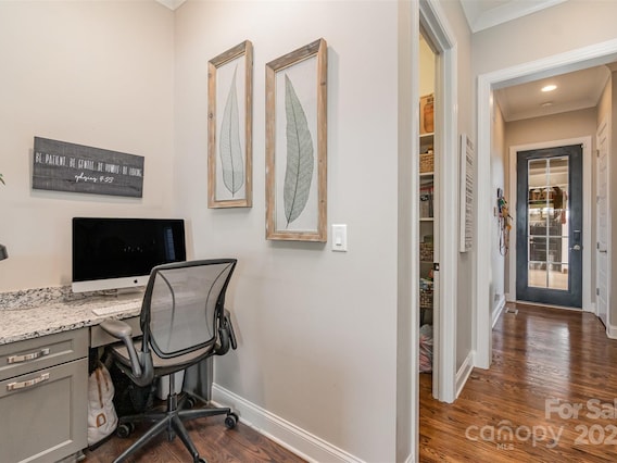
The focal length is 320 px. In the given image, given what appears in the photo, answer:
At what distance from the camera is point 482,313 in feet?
8.92

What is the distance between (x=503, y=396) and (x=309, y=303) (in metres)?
1.67

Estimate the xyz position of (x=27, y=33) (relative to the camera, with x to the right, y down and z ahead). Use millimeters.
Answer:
(-1639, -1157, 1883)

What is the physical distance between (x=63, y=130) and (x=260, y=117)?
125cm

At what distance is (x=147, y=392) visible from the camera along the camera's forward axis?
6.89 feet

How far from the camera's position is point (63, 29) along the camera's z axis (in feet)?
6.61

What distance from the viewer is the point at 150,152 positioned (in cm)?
244

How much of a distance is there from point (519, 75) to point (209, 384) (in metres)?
3.35

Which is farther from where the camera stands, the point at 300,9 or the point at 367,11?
the point at 300,9

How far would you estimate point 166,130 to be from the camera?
2.53 meters

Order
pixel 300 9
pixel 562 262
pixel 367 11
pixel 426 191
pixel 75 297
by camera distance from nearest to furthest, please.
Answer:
pixel 367 11, pixel 300 9, pixel 75 297, pixel 426 191, pixel 562 262

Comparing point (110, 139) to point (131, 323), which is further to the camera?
point (110, 139)

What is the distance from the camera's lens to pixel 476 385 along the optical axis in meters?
2.42

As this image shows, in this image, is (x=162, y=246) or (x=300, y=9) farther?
(x=162, y=246)

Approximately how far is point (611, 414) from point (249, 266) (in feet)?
8.21

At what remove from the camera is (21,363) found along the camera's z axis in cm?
142

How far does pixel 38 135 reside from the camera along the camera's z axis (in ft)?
6.32

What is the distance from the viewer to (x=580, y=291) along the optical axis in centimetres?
457

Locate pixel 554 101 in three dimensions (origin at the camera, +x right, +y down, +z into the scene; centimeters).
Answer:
(343, -181, 447)

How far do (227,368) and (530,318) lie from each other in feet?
13.2

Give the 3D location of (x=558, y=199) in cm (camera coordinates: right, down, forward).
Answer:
(369, -47, 473)

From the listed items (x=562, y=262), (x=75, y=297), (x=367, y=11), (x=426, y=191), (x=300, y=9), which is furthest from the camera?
(x=562, y=262)

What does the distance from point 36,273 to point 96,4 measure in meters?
1.79
